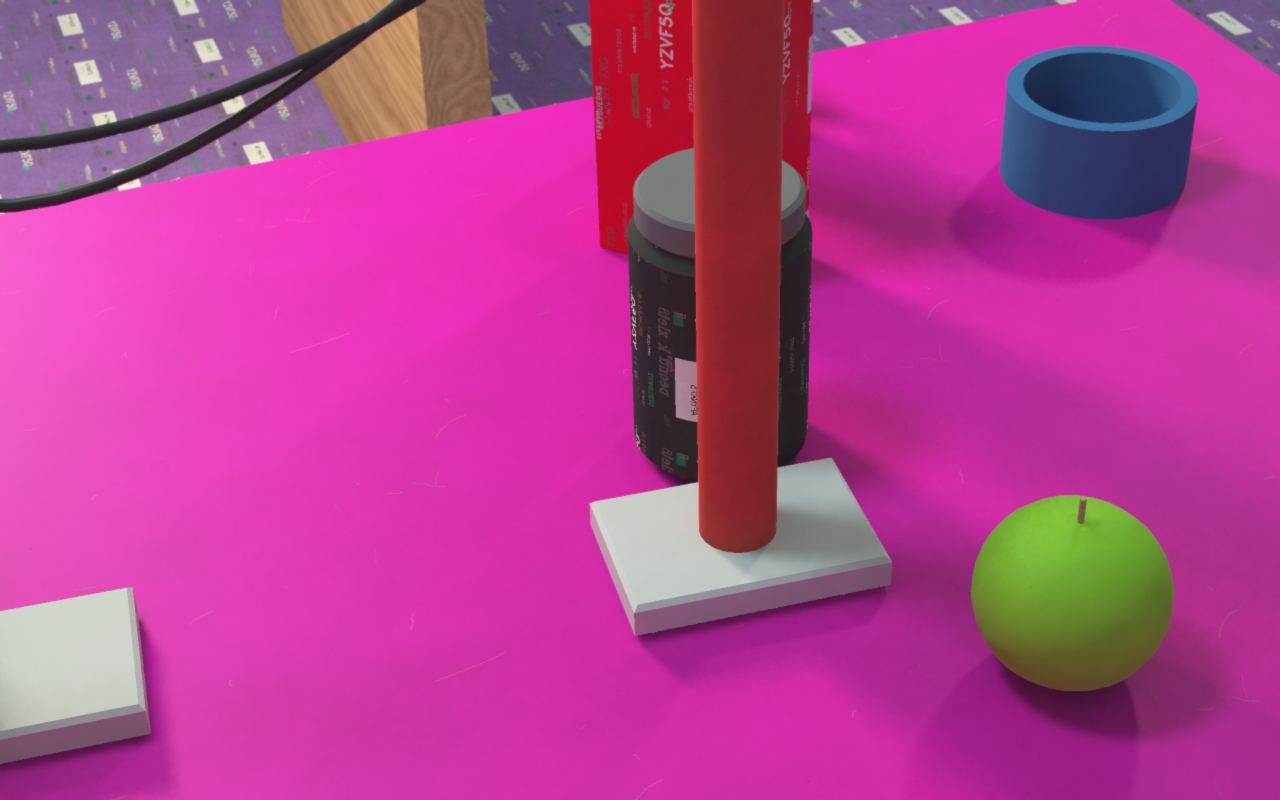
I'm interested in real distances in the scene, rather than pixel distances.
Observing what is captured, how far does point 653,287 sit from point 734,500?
89 millimetres

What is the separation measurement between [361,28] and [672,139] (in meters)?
0.316

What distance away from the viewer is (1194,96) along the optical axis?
3.280 feet

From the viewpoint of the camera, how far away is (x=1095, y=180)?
0.989 meters

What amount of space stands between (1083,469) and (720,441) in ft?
0.576

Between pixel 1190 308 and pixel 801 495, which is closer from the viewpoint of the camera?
pixel 801 495

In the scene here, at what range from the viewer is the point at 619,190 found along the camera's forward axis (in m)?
0.966

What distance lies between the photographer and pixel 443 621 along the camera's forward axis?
77.5 cm

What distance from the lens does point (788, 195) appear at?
0.784m

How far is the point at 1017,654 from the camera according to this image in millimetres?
711

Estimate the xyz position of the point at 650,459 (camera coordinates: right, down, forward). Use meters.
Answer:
(0.004, 0.024, 0.842)

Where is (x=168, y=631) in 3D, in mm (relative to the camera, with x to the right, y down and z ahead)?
(-176, 87, 775)

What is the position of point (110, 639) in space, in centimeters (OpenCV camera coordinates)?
(-19.2, 8.7, 74.9)

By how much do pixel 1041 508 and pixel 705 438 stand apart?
0.405 feet

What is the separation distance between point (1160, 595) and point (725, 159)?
210 mm

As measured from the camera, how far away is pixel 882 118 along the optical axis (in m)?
1.092

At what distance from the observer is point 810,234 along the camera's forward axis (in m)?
0.798

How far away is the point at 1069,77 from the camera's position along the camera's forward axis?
1048 millimetres

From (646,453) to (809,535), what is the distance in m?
0.089

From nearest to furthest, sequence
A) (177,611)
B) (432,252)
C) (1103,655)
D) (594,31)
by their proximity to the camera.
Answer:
(1103,655), (177,611), (594,31), (432,252)

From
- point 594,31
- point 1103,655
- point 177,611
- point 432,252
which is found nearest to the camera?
point 1103,655

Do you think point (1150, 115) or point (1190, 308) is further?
point (1150, 115)

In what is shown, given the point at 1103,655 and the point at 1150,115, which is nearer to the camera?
the point at 1103,655
